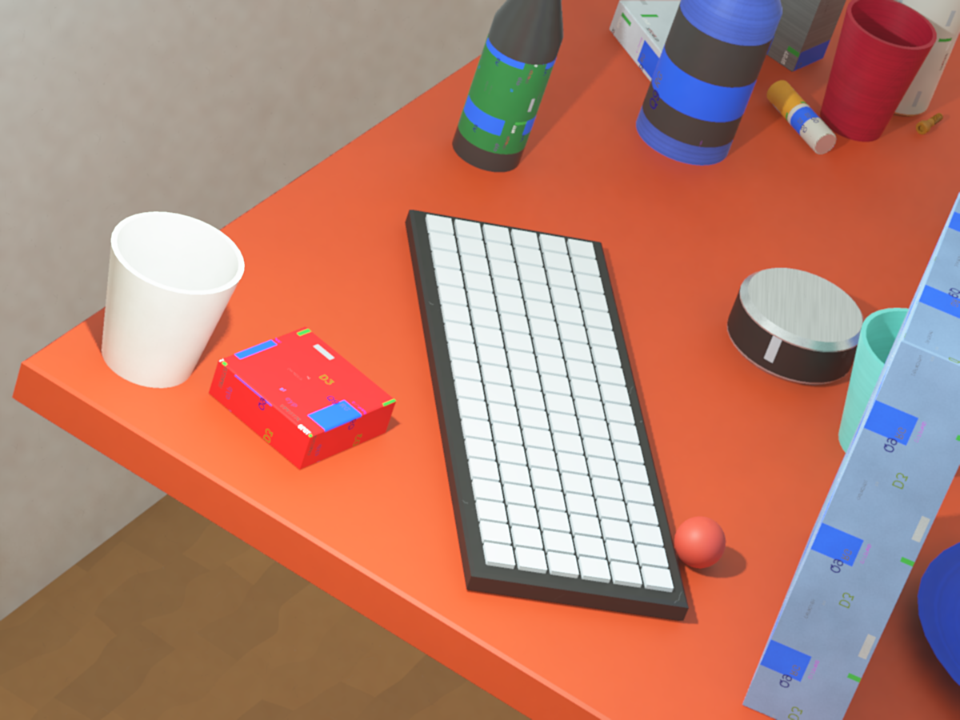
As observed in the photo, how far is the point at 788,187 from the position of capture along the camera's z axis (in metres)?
2.509

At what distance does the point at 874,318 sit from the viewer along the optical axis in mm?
2257

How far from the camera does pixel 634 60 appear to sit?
101.81 inches

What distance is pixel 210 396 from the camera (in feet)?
6.994

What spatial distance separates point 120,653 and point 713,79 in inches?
42.08

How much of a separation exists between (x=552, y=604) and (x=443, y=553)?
69 mm

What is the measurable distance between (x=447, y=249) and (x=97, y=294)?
0.850 m

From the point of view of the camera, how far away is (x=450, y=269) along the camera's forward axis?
2282mm

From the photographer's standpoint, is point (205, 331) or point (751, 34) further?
point (751, 34)

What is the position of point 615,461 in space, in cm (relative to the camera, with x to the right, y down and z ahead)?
(8.1, 6.0, 217.0)

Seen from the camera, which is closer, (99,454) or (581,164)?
(581,164)

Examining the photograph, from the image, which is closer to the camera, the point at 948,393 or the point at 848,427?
the point at 948,393

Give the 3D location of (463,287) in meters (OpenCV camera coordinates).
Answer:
(-0.010, -0.045, 2.272)

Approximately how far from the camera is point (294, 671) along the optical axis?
3.344 m

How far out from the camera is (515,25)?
2358mm

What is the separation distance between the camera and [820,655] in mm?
2010

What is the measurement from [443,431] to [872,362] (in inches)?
10.69
